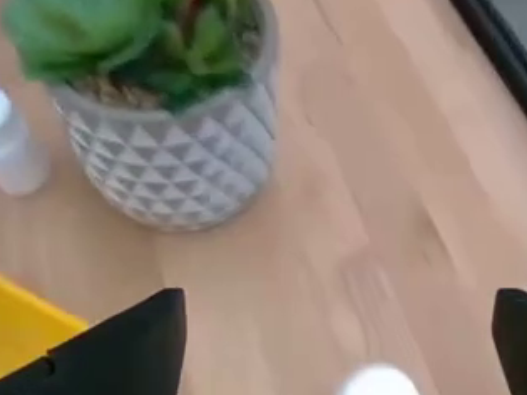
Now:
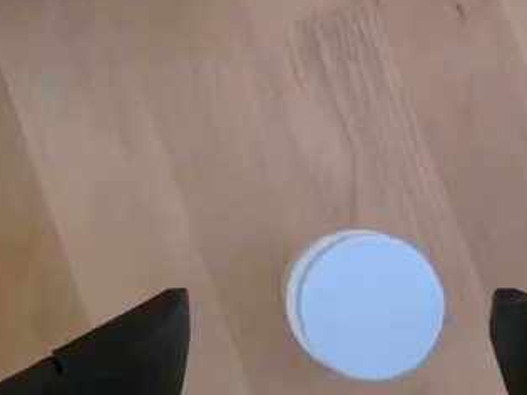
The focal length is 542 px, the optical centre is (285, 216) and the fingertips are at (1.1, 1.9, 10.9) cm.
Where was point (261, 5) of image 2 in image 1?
[316, 257]
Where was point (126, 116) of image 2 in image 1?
[237, 316]
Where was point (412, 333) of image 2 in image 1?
out of view
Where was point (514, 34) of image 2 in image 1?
[459, 271]
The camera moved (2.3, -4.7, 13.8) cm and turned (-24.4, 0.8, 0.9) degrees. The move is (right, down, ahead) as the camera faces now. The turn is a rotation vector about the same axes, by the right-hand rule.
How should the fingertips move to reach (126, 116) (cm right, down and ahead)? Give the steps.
Same point in image 1: (237, 316)
Lens distortion: small
Without the rotation = (237, 316) rotated by (24.4, -0.8, -0.9) degrees = (228, 82)
Parallax in x = 228 − 126 = 102 px
Pixels from centre = 228 − 285 = -57 px
Depth = (focal length × move right − pixels from centre × move ahead) ÷ parallax = (542 × 2.3 − (-57) × 13.8) ÷ 102 = (1246.6 − (-786.6)) ÷ 102 = 2033.2 ÷ 102 = 19.9 cm
Right of the camera = (x − centre x) × depth ÷ focal length = (126 − 285) × 19.9 ÷ 542 = -5.8 cm
Down from the camera = (y − centre y) × depth ÷ focal length = (116 − 216) × 19.9 ÷ 542 = -3.7 cm
Offset = (right, down, depth) − fingertips = (-5.8, -3.7, 19.9) − (1.1, 1.9, 10.9) = (-6.9, -5.6, 9.0) cm
Between the fingers? no
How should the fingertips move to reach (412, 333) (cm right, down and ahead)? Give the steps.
Same point in image 1: out of view, so can't triangulate
Estimated depth ≈ 13.8 cm
Right of the camera = (x − centre x) × depth ÷ focal length = (412 − 285) × 13.8 ÷ 542 = 3.2 cm
Down from the camera = (y − centre y) × depth ÷ focal length = (333 − 216) × 13.8 ÷ 542 = 3.0 cm
Offset = (right, down, depth) − fingertips = (3.2, 3.0, 13.8) − (1.1, 1.9, 10.9) = (2.1, 1.1, 2.9) cm
Between the fingers? no
